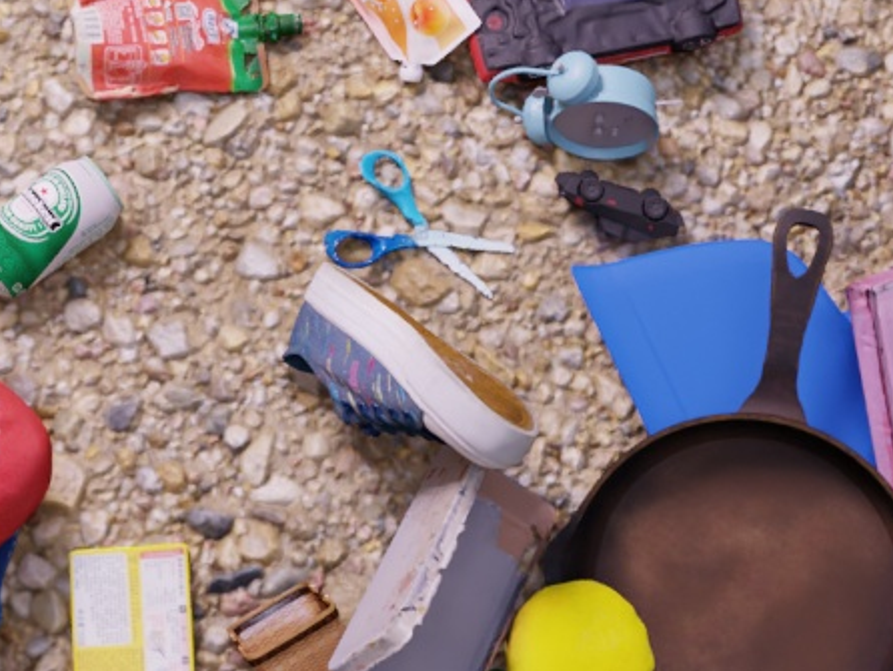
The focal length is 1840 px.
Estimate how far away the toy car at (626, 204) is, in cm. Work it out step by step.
Opposite edges: (558, 192), (682, 226)
Actual size: about 8.7 cm
Apparent size = sqrt((682 - 558)^2 + (226 - 192)^2) = 129 px
Distance from the camera = focal length * actual size / apparent size = 1840 * 8.7 / 129 = 124.1 cm
